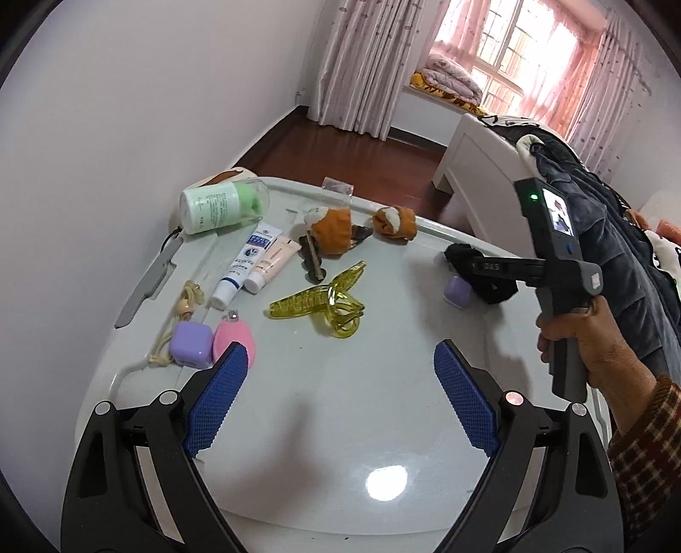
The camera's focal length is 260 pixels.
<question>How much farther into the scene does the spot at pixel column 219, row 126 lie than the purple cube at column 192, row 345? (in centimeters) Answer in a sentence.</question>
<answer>In this image, the spot at pixel column 219, row 126 is behind the purple cube at column 192, row 345 by roughly 48.4 centimetres.</answer>
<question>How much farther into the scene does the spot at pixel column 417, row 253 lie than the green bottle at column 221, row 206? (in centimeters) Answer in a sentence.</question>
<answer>In this image, the spot at pixel column 417, row 253 is behind the green bottle at column 221, row 206 by roughly 9.2 centimetres.</answer>
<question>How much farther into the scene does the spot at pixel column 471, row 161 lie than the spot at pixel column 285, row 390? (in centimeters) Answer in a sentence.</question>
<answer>In this image, the spot at pixel column 471, row 161 is behind the spot at pixel column 285, row 390 by roughly 81.5 centimetres.</answer>
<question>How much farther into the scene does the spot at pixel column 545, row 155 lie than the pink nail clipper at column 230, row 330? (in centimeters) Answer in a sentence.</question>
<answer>In this image, the spot at pixel column 545, row 155 is behind the pink nail clipper at column 230, row 330 by roughly 39.9 centimetres.</answer>
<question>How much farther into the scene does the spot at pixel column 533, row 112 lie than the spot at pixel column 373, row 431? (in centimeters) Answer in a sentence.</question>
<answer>In this image, the spot at pixel column 533, row 112 is behind the spot at pixel column 373, row 431 by roughly 162.4 centimetres.</answer>
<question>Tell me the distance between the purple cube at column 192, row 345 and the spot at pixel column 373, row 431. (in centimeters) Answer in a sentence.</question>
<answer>The estimated distance from the spot at pixel column 373, row 431 to the purple cube at column 192, row 345 is 15.2 centimetres.</answer>
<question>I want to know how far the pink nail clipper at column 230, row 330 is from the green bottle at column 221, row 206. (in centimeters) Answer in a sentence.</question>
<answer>In the real scene, the pink nail clipper at column 230, row 330 and the green bottle at column 221, row 206 are separated by 12.7 centimetres, point to point.</answer>
